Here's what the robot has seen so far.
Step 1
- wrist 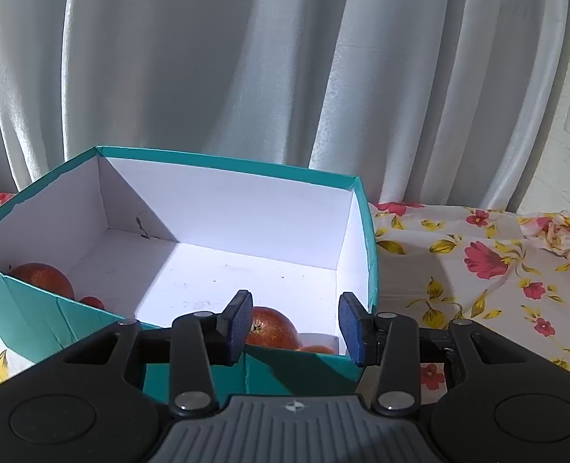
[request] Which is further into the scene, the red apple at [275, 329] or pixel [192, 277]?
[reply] pixel [192, 277]
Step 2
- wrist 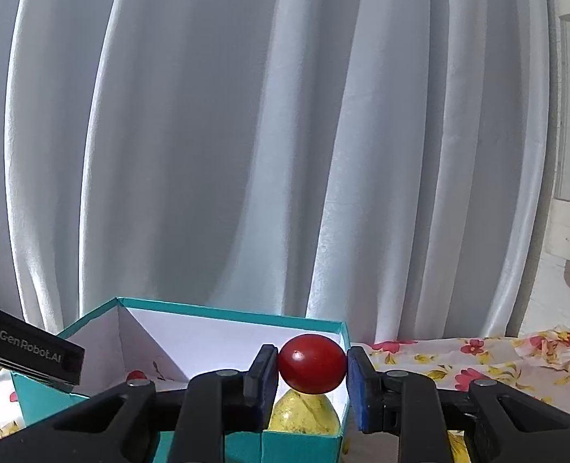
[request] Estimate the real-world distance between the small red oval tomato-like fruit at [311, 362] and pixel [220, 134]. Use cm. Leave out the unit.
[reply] 44.8
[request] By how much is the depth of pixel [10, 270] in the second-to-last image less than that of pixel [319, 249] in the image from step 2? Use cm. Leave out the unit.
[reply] 35.5
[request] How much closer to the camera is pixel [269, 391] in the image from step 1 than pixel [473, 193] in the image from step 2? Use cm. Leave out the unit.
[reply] 44.4
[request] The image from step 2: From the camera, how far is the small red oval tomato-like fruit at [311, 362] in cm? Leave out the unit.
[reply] 13.0
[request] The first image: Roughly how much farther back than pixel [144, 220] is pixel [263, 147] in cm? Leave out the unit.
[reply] 7.9
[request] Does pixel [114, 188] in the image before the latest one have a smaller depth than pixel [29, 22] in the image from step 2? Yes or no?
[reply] Yes.
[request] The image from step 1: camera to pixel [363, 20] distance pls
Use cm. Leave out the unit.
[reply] 35.3
